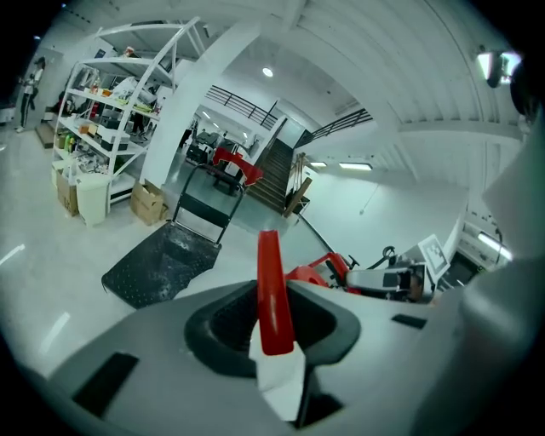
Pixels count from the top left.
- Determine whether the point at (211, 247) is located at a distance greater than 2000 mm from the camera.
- no
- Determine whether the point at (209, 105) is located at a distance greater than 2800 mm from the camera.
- yes
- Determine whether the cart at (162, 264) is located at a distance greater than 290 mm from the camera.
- yes
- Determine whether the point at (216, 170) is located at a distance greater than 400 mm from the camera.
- yes
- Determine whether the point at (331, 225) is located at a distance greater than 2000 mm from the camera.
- yes
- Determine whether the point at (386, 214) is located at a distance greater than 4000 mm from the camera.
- no
